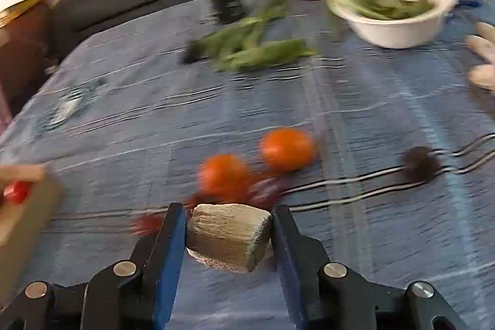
### If the arm must stay on the far side of the dark round fruit located at (421,164) from the tomato located at (285,149), which side of the dark round fruit located at (421,164) should it be on, left or right?
Right.

### If the image were rotated 180 degrees, which side of the dark round fruit located at (421,164) would the tomato located at (285,149) be on, right or left?
Right.

